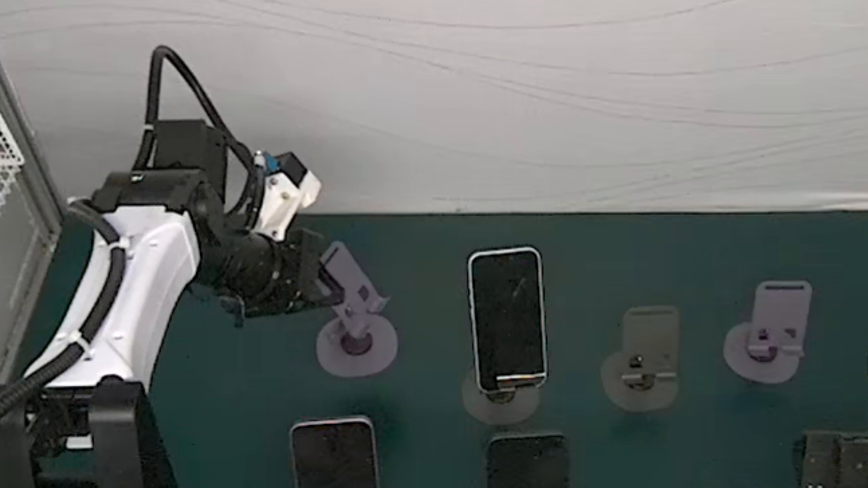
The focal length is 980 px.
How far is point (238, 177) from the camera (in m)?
0.867
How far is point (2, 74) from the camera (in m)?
1.099
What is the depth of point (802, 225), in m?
1.266
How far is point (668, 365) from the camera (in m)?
1.037
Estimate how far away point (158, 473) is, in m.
0.580
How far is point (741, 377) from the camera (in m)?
1.093
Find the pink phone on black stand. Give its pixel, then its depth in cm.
(333, 467), 84.4 cm
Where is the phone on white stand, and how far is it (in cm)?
(503, 284), 98.0 cm
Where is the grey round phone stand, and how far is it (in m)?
(640, 374), 1.041 m
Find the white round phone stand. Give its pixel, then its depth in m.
(507, 402), 1.065 m
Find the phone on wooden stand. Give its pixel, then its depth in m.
(527, 471), 0.825 m
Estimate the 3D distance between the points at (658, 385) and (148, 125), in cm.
59.0
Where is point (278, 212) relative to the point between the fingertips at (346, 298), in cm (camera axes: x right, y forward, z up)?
-5.3, -6.1, 7.8
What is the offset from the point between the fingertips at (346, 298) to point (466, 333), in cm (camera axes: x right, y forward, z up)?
11.5, 3.9, -3.5
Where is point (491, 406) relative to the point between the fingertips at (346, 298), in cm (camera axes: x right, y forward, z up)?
14.1, 11.5, -11.7
